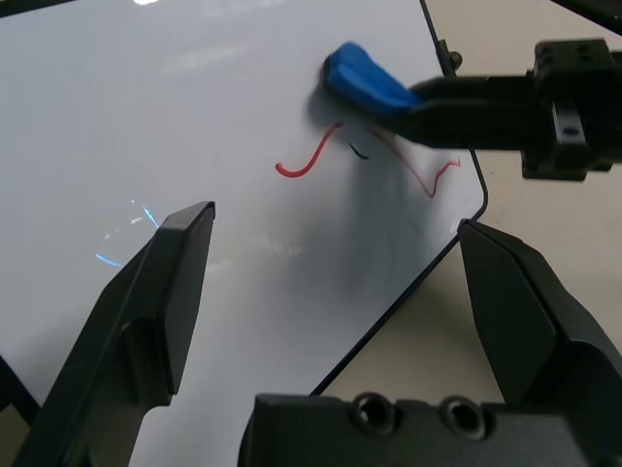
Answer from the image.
Measured end to end, the blue eraser seen at [356, 77] is approximately 0.04 m.
